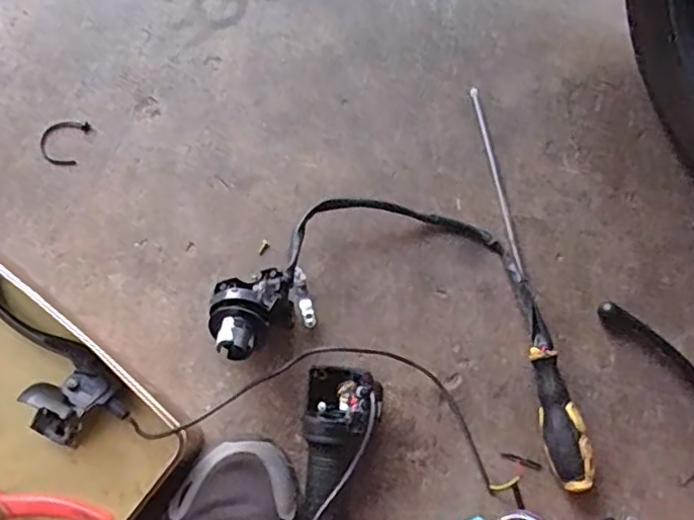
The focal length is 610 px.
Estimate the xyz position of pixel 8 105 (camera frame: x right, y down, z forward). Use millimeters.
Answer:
(-309, -141, 553)

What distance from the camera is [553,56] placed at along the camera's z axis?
55.7cm

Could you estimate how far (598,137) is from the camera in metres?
0.54

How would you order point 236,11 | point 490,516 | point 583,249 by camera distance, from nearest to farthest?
1. point 490,516
2. point 583,249
3. point 236,11

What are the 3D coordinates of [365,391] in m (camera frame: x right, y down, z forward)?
(0.014, 0.097, 0.450)

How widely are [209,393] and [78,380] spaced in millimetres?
101

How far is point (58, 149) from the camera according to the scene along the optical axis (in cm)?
54.2

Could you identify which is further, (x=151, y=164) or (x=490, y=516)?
(x=151, y=164)

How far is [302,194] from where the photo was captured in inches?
20.93

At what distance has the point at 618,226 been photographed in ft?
1.72

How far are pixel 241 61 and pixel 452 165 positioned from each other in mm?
217

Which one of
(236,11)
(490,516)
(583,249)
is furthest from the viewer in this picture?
(236,11)

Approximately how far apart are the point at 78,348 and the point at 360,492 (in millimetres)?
253

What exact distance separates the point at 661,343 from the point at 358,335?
0.821ft

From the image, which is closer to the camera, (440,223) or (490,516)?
(490,516)

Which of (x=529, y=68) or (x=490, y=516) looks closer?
(x=490, y=516)

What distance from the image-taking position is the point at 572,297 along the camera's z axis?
1.668 ft

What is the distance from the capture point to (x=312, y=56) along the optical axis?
1.838 ft

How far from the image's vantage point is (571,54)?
0.56 metres

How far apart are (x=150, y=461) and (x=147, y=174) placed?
245 millimetres

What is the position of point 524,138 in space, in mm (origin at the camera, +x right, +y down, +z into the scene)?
(158, -108, 539)

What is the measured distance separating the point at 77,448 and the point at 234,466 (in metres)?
0.14

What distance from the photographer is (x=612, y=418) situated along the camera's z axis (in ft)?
1.61
